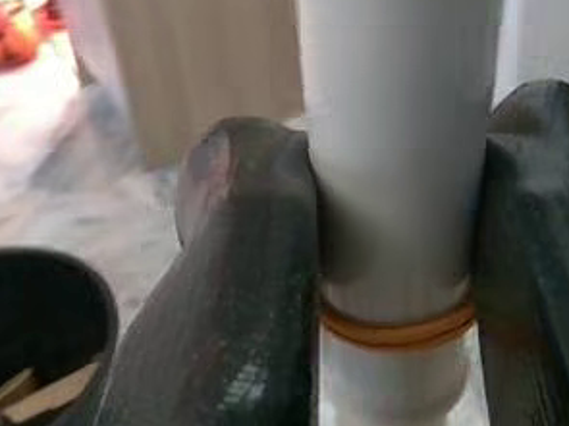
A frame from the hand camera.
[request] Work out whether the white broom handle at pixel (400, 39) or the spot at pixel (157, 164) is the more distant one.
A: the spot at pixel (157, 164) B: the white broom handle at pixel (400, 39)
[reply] A
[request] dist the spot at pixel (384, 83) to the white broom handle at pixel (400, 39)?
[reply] 0.5 centimeters.
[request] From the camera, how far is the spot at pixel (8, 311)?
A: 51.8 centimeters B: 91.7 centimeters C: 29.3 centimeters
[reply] B
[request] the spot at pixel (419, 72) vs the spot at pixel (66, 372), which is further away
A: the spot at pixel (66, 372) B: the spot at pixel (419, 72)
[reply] A
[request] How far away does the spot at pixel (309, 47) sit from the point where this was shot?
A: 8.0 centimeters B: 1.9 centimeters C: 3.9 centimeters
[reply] A
